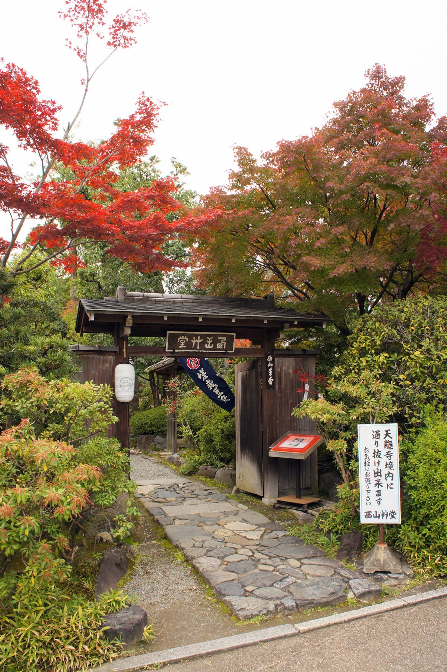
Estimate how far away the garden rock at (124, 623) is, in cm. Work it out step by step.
Opposite edges: (101, 623), (147, 623)
Real size ~ 30.3 cm
Apparent size = 147 - 101 = 46 px
Focal length ~ 500 px
Distance = focal length * real size / apparent size = 500 * 30.3 / 46 = 329.3 cm
